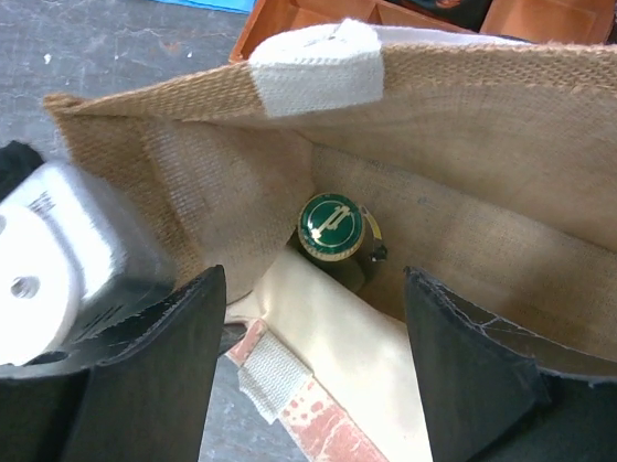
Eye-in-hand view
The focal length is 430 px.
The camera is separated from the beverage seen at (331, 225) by 17.2 centimeters.
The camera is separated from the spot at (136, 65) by 40.5 centimeters.
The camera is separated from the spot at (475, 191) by 32.9 centimeters.
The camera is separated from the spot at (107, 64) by 40.9 centimeters.
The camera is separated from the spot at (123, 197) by 12.0 centimeters.
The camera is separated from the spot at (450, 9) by 30.3 centimeters.
